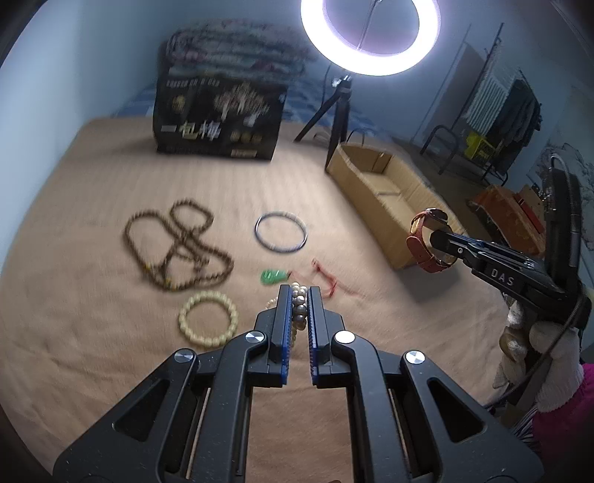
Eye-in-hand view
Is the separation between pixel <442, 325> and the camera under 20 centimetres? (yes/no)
No.
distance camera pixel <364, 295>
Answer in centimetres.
27.8
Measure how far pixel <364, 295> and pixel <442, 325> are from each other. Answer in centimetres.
14.6
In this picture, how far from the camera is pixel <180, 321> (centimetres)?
19.4
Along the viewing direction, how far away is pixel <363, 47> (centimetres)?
30.4
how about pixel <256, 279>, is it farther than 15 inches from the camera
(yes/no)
No.
